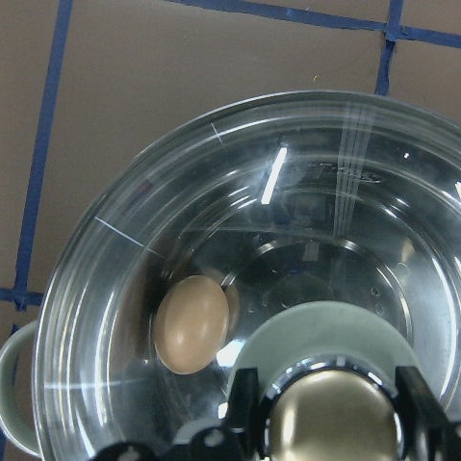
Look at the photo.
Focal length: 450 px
2 cm of clearance, enough for the egg at x=191, y=322?
(A) No
(B) Yes
=> (A)
